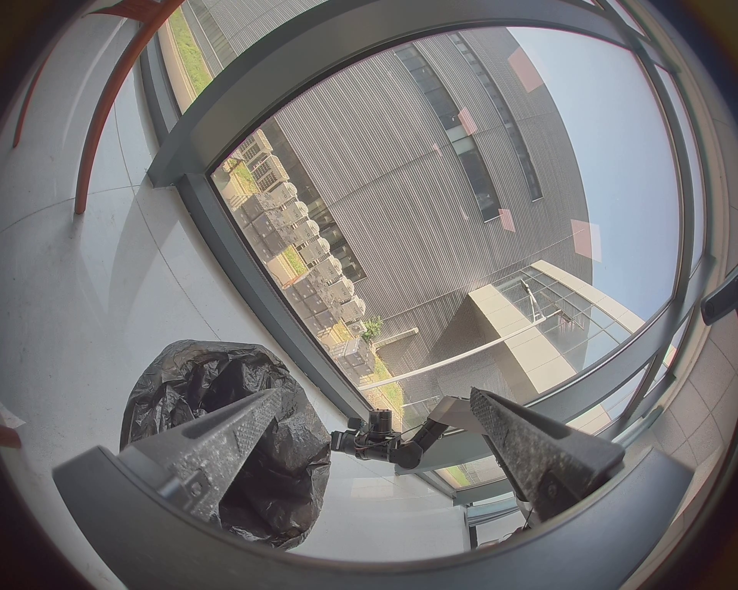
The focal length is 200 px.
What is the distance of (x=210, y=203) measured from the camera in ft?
1.433

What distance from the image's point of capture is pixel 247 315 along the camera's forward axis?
1.653 ft

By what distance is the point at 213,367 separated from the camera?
0.544 ft

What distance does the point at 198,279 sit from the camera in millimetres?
395

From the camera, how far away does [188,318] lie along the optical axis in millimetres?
341

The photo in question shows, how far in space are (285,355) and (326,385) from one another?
0.564 feet

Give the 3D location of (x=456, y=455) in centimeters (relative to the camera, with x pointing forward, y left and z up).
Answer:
(72.4, -40.6, -74.6)

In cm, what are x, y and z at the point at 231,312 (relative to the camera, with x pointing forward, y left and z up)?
(45.9, 35.9, -4.5)

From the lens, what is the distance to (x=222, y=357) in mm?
178

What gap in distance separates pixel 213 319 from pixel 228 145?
18.40 inches

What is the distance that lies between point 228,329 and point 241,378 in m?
0.313

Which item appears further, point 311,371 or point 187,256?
point 311,371

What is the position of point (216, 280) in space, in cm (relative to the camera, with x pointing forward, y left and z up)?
(44.2, 39.9, 3.7)

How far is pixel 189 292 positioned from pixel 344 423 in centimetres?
67.5

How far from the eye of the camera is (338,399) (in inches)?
26.00

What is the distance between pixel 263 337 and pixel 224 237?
298mm

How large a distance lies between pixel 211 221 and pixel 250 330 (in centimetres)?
31.6

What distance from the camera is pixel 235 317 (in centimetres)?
46.2

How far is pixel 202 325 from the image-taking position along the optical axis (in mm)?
368
